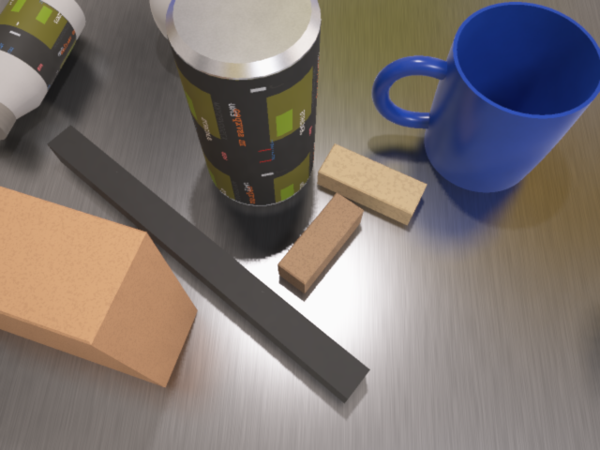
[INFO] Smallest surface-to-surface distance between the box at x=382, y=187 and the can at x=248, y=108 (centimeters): 0.5 cm
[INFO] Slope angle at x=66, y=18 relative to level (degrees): 67°
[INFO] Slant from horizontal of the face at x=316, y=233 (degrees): 0°
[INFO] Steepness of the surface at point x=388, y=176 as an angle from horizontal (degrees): 0°
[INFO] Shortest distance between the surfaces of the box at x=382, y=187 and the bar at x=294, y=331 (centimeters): 7.3 cm
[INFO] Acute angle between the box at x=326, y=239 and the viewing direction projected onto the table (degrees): 37°
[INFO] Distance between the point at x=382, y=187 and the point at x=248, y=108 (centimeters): 10.8 cm
